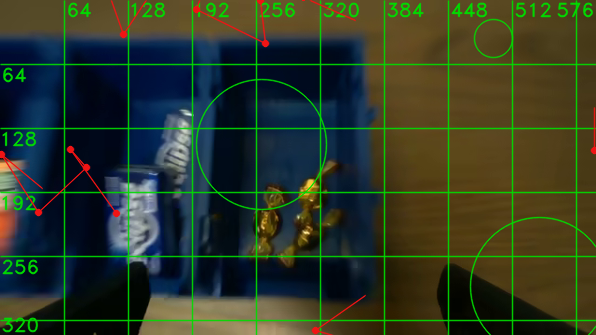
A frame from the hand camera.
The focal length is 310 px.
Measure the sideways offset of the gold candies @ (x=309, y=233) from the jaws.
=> 0.8 cm right
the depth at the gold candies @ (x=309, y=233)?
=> 24.1 cm
